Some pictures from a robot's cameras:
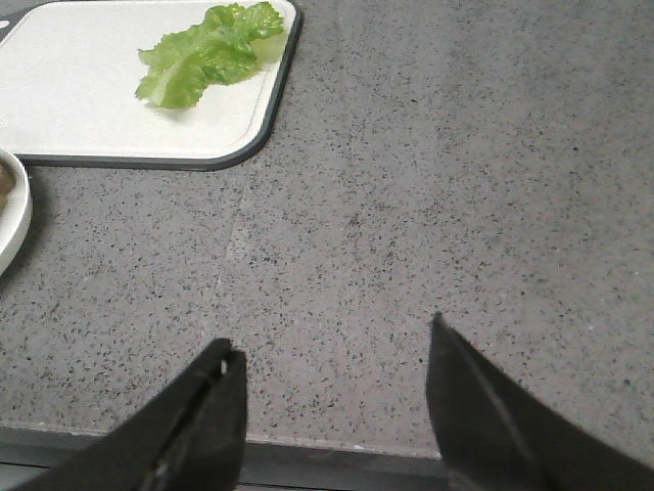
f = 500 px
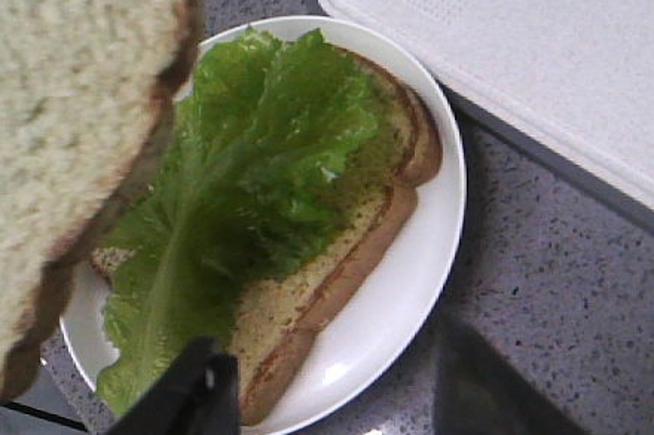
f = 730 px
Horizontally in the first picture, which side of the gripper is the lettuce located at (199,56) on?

Left.

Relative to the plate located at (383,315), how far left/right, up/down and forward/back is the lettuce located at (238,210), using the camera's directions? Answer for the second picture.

0.054 metres to the left, 0.038 metres up and 0.010 metres forward.

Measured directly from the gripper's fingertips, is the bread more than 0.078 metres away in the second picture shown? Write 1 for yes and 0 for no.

1

